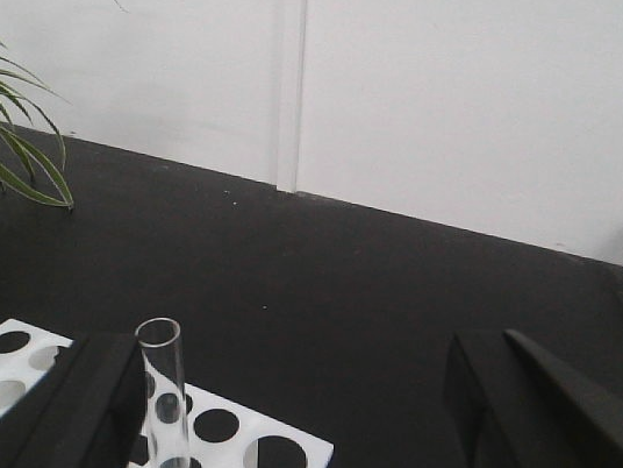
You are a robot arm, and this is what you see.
1. Give the 3D distance separating the spot at <303, 463> and the spot at <507, 207>.
roughly 437 mm
2. Give the 3D distance separating the spot at <267, 348> and the spot at <264, 167>.
roughly 374 mm
3. Give the 3D distance separating the spot at <405, 248> and the spot at <473, 110>.
roughly 180 mm
